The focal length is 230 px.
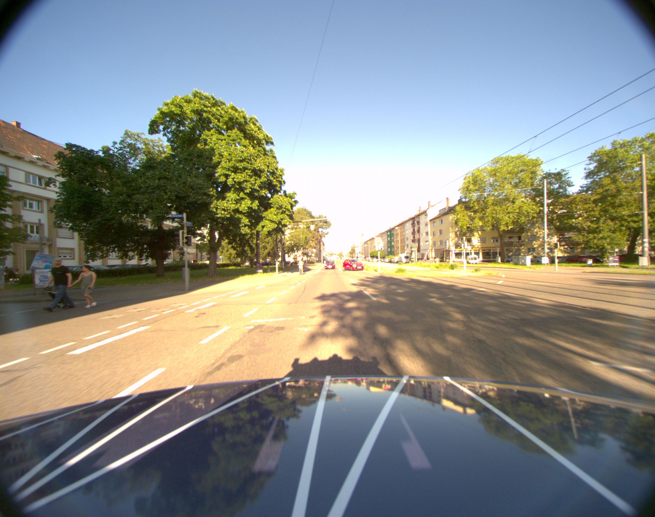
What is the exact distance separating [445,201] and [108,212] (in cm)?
7316

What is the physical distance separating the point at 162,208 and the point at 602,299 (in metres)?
20.2

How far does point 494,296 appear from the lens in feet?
28.5

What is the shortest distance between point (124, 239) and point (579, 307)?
24.9 m

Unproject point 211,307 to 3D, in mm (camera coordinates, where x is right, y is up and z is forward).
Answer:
(-4168, -1668, 8191)

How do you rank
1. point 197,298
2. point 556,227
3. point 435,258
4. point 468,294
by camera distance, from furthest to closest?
point 435,258 → point 556,227 → point 197,298 → point 468,294

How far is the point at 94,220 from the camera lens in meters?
16.3

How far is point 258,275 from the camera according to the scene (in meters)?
21.2

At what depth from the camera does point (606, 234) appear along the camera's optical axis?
27272 millimetres

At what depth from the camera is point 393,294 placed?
31.8 ft

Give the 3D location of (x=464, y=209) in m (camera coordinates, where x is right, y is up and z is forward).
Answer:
(29.98, 11.29, 50.69)

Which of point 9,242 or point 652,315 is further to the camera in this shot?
point 9,242

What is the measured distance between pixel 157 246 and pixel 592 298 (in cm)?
2772

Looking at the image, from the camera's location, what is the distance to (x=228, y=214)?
15.2 metres

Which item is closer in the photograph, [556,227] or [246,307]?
[246,307]

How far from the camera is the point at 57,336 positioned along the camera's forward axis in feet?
17.7

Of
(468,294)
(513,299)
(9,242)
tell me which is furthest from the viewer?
(9,242)

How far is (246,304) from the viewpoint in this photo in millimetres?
8786

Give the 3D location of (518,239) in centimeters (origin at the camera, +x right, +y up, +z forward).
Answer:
(4393, 490, 5335)

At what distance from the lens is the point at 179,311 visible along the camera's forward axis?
7.82 m

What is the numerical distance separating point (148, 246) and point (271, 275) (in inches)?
438

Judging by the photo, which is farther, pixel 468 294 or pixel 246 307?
pixel 468 294

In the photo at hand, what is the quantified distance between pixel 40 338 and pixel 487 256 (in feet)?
234
